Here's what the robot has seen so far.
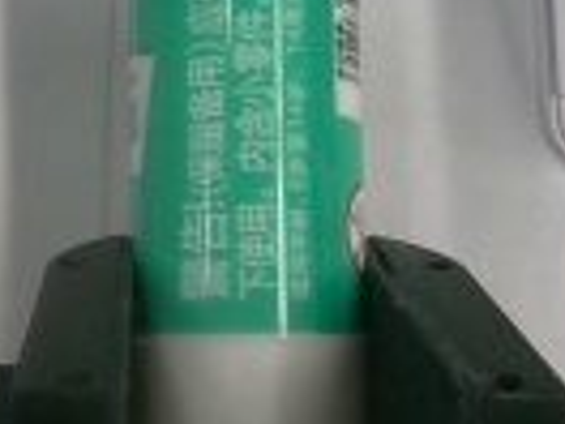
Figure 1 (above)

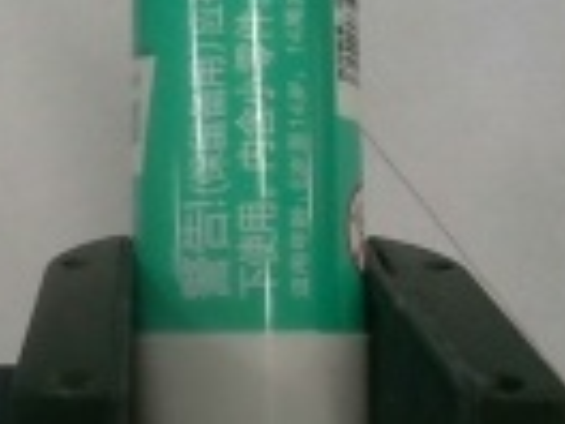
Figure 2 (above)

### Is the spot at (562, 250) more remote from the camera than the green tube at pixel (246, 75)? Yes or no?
yes

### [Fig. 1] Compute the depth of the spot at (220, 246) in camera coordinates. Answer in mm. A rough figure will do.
79

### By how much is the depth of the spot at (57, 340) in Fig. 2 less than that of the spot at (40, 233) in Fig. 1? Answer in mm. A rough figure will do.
60

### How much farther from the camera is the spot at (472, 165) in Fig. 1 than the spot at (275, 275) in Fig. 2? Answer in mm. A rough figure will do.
80

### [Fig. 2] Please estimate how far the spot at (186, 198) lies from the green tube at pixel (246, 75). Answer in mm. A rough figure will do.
12

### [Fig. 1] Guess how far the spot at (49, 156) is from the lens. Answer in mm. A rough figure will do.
136

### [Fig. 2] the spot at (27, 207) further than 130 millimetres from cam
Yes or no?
yes

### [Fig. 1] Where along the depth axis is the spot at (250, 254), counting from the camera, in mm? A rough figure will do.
79

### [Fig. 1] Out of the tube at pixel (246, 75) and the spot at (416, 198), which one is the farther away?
spot at (416, 198)

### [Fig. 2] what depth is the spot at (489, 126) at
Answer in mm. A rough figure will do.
177

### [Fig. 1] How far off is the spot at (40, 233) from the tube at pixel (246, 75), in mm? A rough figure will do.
62

